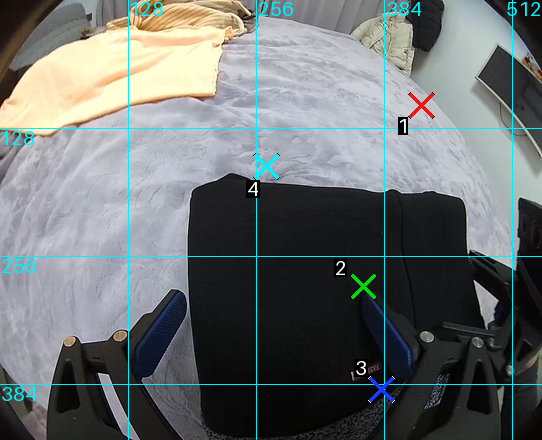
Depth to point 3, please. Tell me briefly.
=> Maybe 84 millimetres.
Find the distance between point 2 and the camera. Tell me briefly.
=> About 115 millimetres.
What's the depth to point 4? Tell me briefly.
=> About 219 millimetres.
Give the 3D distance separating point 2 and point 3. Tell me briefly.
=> Roughly 68 millimetres in a straight line.
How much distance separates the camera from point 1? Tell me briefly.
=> About 468 millimetres from the camera.
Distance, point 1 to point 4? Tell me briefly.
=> I get 662 millimetres.
